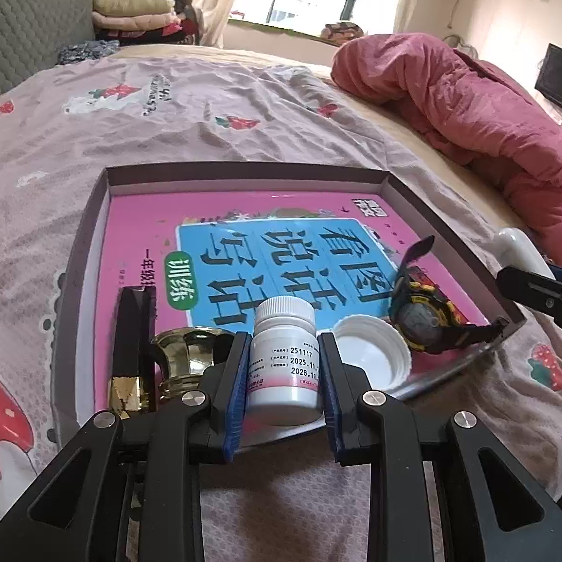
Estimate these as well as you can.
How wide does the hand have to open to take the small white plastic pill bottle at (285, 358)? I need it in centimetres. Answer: 2.4 cm
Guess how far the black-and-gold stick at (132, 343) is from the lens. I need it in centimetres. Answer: 12.3 cm
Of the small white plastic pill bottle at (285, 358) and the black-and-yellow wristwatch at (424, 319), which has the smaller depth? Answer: the small white plastic pill bottle
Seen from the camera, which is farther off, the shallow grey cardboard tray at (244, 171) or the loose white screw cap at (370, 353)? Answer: the shallow grey cardboard tray
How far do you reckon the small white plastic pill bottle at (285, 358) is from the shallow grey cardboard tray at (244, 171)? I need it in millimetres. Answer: 212 mm
